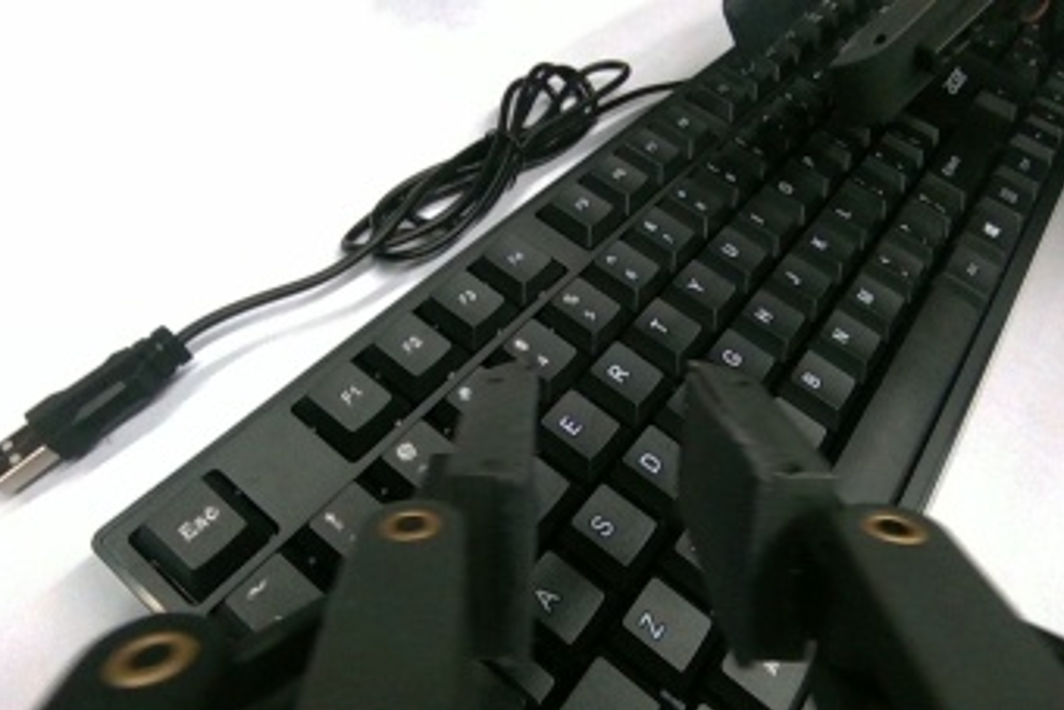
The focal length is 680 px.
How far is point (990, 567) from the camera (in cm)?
16.7
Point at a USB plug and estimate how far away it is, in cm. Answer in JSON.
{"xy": [79, 414], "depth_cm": 14.7}
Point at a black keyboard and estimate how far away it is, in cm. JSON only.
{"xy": [765, 242], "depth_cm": 19.6}
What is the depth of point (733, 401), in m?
0.092
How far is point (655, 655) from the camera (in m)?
0.126
